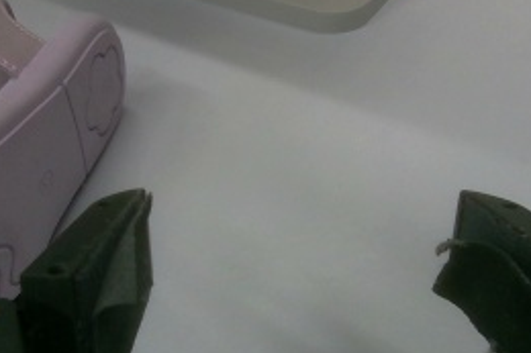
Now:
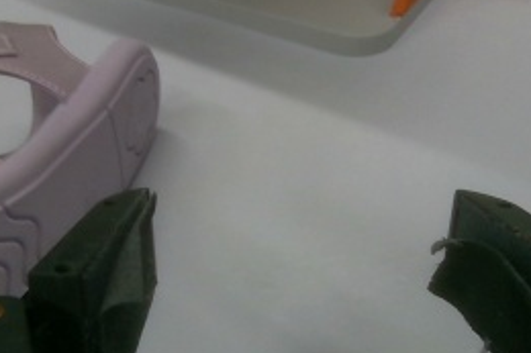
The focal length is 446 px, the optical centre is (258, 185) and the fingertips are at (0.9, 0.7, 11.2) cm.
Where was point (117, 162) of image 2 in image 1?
[77, 141]
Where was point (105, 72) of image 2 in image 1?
[60, 46]
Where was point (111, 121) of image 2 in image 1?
[67, 98]
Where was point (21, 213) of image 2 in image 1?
out of view
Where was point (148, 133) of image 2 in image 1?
[112, 113]
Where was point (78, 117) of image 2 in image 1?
[29, 92]
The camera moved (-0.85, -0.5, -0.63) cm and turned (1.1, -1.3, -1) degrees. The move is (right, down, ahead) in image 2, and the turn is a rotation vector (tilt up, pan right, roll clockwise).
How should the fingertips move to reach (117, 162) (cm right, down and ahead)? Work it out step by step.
Match in image 1: (77, 141)
Lens distortion: small
With the camera's turn undone = (77, 141) rotated by (-1.1, 1.3, 1) degrees = (90, 147)
Disparity in x = 90 - 117 = -27 px
Pixels from centre = 90 - 258 = -168 px
Depth = (focal length · move right - pixels from centre · move ahead) / disparity = (446 · (-0.85) - (-168) · (-0.63)) / (-27) = (-379.1 - 105.84) / (-27) = -484.94 / (-27) = 18.0 cm
Right of the camera = (x - centre x) · depth / focal length = (117 - 258) · 18.0 / 446 = -5.7 cm
Down from the camera = (y - centre y) · depth / focal length = (162 - 185) · 18.0 / 446 = -0.9 cm
From the fingertips = (right, down, depth) - fingertips = (-5.7, -0.9, 18.0) - (0.9, 0.7, 11.2) = (-6.6, -1.6, 6.8) cm
Between the fingers? no
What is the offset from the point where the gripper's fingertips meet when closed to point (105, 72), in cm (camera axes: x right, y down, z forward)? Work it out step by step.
Match in image 1: (60, 46)
Lens distortion: small
With the camera's turn undone = (60, 46) rotated by (-1.1, 1.3, 1) degrees = (75, 53)
Disparity in x = 75 - 105 = -30 px
Pixels from centre = 75 - 258 = -183 px
Depth = (focal length · move right - pixels from centre · move ahead) / disparity = (446 · (-0.85) - (-183) · (-0.63)) / (-30) = (-379.1 - 115.29) / (-30) = -494.39 / (-30) = 16.5 cm
Right of the camera = (x - centre x) · depth / focal length = (105 - 258) · 16.5 / 446 = -5.7 cm
Down from the camera = (y - centre y) · depth / focal length = (72 - 185) · 16.5 / 446 = -4.2 cm
From the fingertips = (right, down, depth) - fingertips = (-5.7, -4.2, 16.5) - (0.9, 0.7, 11.2) = (-6.6, -4.9, 5.3) cm
Between the fingers? no
